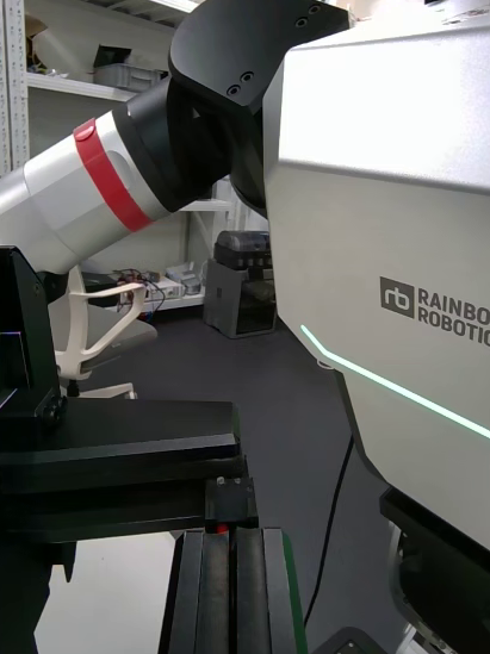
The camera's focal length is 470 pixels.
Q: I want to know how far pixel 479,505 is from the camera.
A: Its depth is about 24.6 centimetres.
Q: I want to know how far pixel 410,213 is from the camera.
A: Its depth is about 17.7 centimetres.
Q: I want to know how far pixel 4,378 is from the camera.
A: Its depth is about 11.9 centimetres.
